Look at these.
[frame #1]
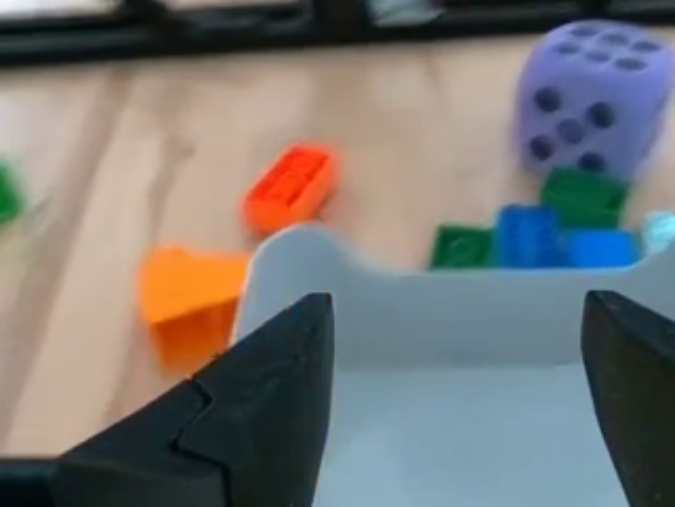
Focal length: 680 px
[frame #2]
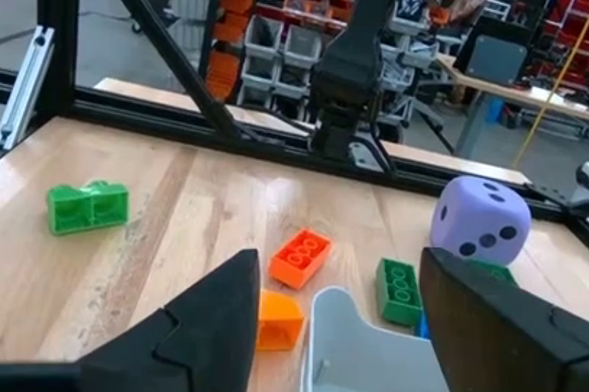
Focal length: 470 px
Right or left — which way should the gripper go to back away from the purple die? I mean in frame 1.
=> Left
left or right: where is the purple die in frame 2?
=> Right
